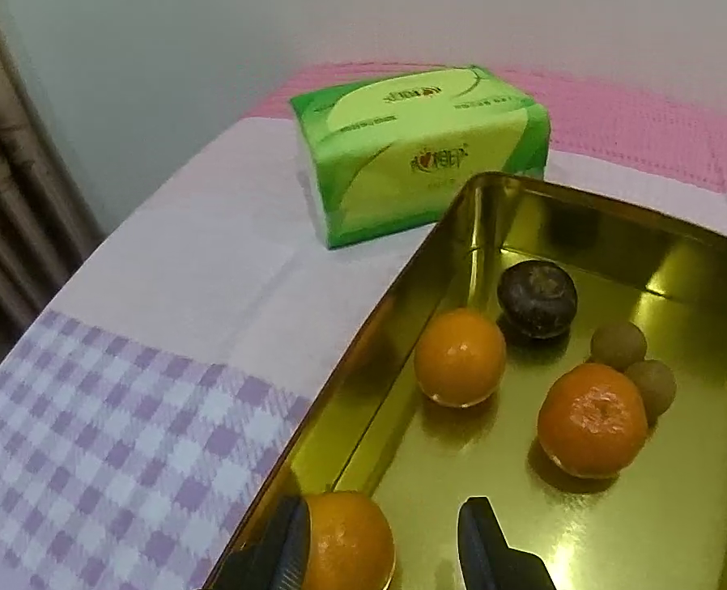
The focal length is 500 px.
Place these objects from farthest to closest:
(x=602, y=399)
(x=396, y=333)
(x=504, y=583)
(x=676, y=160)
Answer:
(x=676, y=160) → (x=396, y=333) → (x=602, y=399) → (x=504, y=583)

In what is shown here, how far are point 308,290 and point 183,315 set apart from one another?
0.238ft

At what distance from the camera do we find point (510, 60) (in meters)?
0.448

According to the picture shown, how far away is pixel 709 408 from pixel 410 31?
17.71 inches

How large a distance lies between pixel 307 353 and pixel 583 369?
0.407 ft

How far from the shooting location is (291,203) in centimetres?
32.8

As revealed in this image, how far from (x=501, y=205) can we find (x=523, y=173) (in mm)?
48

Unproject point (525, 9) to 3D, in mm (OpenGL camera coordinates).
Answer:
(147, 277, -400)

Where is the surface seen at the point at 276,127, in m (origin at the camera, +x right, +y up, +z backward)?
(-0.077, 0.152, -0.425)

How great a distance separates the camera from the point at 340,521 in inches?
5.25

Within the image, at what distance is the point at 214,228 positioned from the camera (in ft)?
1.061

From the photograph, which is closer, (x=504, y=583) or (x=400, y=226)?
(x=504, y=583)

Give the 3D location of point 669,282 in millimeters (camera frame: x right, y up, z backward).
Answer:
(153, 12, -218)

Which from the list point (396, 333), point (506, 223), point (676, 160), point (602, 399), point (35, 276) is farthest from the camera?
point (35, 276)

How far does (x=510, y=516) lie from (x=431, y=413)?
55 mm

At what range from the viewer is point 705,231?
0.190 metres

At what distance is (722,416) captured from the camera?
0.175m

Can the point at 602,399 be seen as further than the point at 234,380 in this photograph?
No

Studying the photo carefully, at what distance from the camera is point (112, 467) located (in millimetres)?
203

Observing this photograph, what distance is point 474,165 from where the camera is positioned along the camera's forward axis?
0.875 ft

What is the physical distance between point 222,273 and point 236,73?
427 mm

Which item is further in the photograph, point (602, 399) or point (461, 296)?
point (461, 296)

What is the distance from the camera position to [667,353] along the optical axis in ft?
0.665
